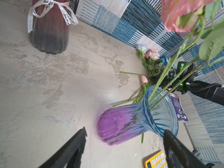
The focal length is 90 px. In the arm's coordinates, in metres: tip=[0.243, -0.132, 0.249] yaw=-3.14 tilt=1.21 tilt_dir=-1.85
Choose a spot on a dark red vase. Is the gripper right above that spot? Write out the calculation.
Dark red vase: pixel (49, 33)
Where the gripper would land: (69, 150)
Gap right in the image ≈ -0.153 m
Gap up in the image ≈ 0.248 m
Image right, in the arm's axes = (cos(yaw), sin(yaw)) = (cos(-3.14), sin(-3.14)) = (-1.000, -0.002)
Image up, in the arm's axes = (-sin(yaw), cos(yaw)) = (0.002, -1.000)
Move = gap right * image right + gap up * image up = -0.153 * (-1.000, -0.002) + 0.248 * (0.002, -1.000) = (0.153, -0.248) m
Goal = tip + move = (0.243, -0.132) + (0.153, -0.248) = (0.396, -0.380) m
Distance to move = sqrt(0.153^2 + (-0.248)^2) = 0.291 m
Lined up (within 0.02 m)? 0.291 >= 0.02, so no
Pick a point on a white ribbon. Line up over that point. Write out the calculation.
White ribbon: pixel (66, 15)
Where the gripper would land: (69, 150)
Gap right in the image ≈ -0.122 m
Gap up in the image ≈ 0.248 m
Image right, in the arm's axes = (cos(yaw), sin(yaw)) = (cos(-3.14), sin(-3.14)) = (-1.000, -0.002)
Image up, in the arm's axes = (-sin(yaw), cos(yaw)) = (0.002, -1.000)
Move = gap right * image right + gap up * image up = -0.122 * (-1.000, -0.002) + 0.248 * (0.002, -1.000) = (0.122, -0.248) m
Goal = tip + move = (0.243, -0.132) + (0.122, -0.248) = (0.365, -0.380) m
Distance to move = sqrt(0.122^2 + (-0.248)^2) = 0.276 m
Already lined up (within 0.02 m)? 0.276 >= 0.02, so no
